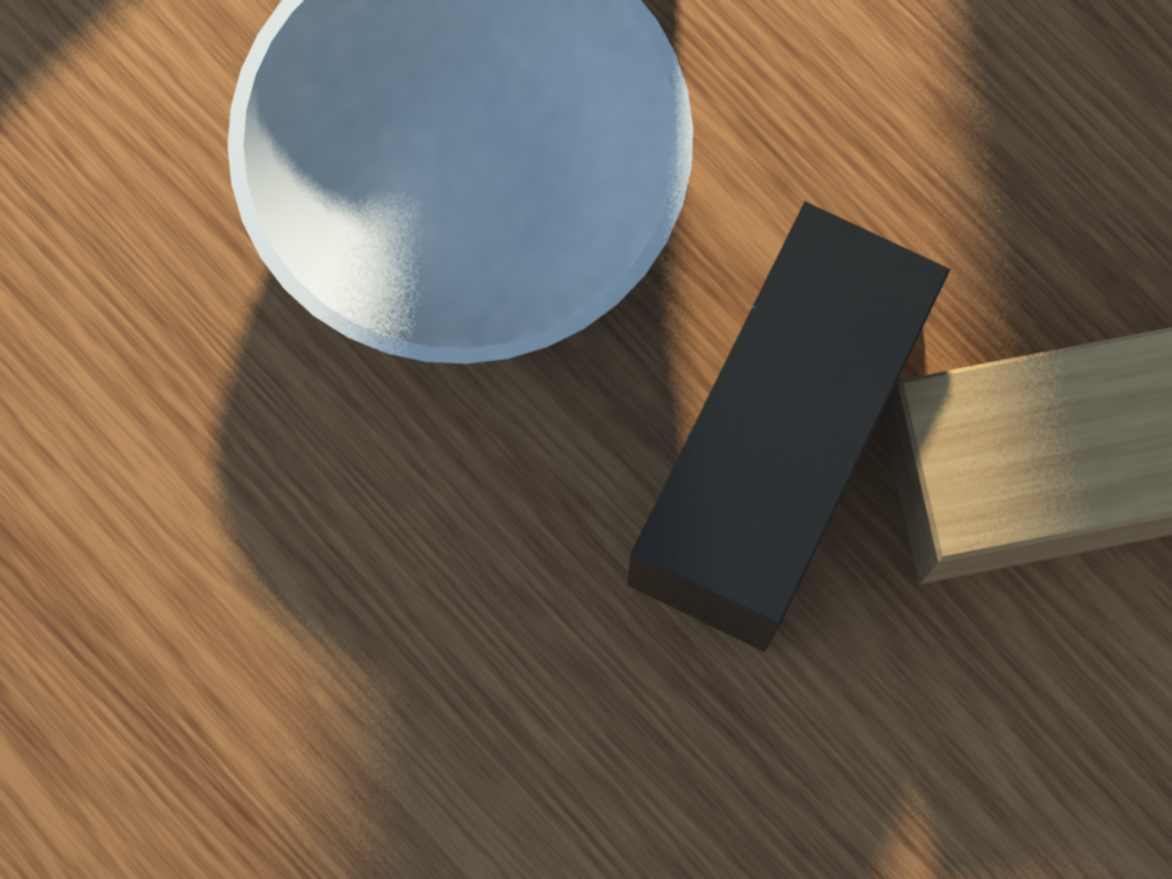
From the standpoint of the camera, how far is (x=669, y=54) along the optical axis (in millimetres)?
482

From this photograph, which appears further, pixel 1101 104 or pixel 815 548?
pixel 1101 104

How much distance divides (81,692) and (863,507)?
0.520 ft

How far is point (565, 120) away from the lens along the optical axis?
506mm

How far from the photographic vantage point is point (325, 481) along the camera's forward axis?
49.5cm

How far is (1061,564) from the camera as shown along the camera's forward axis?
49.1 centimetres

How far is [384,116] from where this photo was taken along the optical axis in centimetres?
50.6

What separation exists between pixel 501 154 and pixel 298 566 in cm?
9.3

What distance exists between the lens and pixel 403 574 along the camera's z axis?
491 millimetres

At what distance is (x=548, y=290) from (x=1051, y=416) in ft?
0.335

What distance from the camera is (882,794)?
1.583 ft

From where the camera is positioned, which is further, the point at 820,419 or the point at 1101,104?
the point at 1101,104

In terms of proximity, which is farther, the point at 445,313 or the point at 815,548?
the point at 445,313

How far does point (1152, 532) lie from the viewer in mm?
482

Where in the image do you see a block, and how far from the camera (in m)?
(784, 426), 0.455 m

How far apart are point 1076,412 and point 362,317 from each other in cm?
13.8

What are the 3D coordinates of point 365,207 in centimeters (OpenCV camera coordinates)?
(-4.5, -4.7, 50.3)

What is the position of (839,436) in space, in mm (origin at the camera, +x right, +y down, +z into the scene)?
(46, -1, 455)
